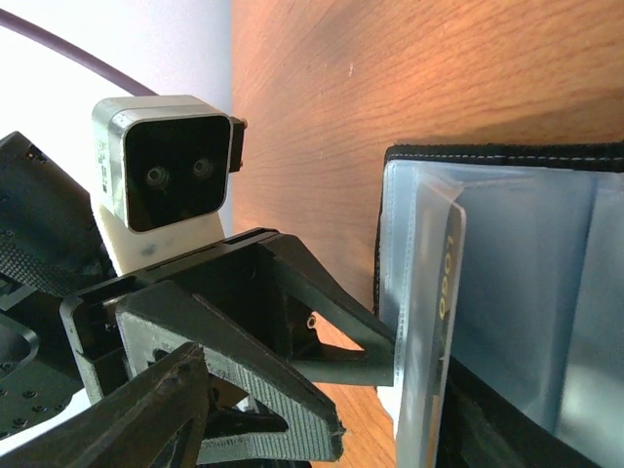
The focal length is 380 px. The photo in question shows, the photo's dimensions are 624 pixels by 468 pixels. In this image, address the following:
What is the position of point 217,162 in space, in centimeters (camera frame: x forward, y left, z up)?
(14.6, 3.6, 2.7)

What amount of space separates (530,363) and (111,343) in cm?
13.6

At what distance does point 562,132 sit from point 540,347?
0.164 feet

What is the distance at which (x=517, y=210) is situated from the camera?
3.58 inches

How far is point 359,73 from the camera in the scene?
17.7 cm

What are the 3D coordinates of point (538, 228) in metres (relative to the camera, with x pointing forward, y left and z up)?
(0.086, -0.051, 0.001)

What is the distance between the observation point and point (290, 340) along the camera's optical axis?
166mm

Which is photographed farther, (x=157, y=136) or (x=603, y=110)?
(x=157, y=136)

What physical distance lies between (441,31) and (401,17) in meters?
0.03

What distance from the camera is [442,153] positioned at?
0.12 metres

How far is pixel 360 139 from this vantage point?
179 millimetres

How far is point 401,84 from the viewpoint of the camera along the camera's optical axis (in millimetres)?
146

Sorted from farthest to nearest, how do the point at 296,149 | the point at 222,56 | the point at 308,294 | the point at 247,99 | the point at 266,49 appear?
the point at 222,56
the point at 247,99
the point at 266,49
the point at 296,149
the point at 308,294

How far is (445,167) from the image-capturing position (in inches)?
4.63

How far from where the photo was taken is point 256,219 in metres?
0.42

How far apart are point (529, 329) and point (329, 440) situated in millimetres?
57

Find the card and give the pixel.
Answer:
(439, 322)

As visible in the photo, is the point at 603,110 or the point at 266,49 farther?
the point at 266,49
